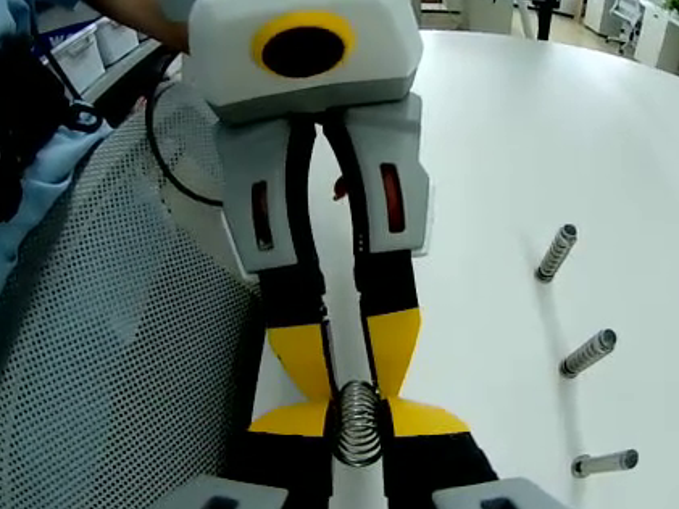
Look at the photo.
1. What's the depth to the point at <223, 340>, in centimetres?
25.1 centimetres.
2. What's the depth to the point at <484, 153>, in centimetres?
33.4 centimetres.
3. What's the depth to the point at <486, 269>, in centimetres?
25.1 centimetres.
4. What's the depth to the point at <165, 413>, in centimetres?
19.0 centimetres.
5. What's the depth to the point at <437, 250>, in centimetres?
26.9 centimetres.
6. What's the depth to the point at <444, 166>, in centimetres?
32.7 centimetres.
